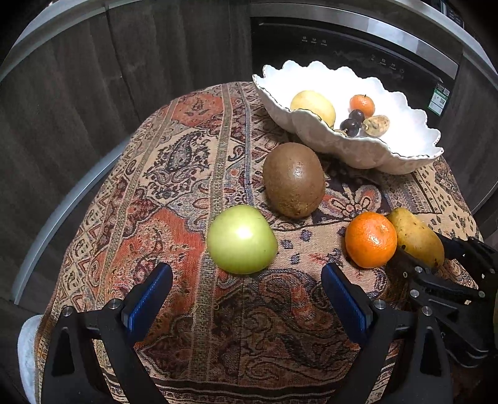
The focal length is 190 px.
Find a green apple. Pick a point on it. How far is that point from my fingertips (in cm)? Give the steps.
Where the fingertips would meet: pixel (246, 260), depth ≈ 13.1 cm
Green apple: pixel (241, 241), depth ≈ 11.5 cm
Forward = object depth − fingertip depth = 11.5 − 13.1 = -1.6 cm
Right of the fingertips ≈ -0.3 cm
Down from the fingertips ≈ -1.6 cm
Straight-line distance = √(forward² + right² + down²) = √((-1.6)² + (-0.3)² + (-1.6)²) = 2.3 cm
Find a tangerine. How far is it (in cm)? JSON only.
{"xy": [370, 239], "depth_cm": 11.8}
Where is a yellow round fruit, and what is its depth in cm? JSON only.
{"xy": [310, 100], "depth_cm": 19.4}
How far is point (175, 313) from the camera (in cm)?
12.3
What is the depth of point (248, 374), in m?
0.096
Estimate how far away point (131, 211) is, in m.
0.175
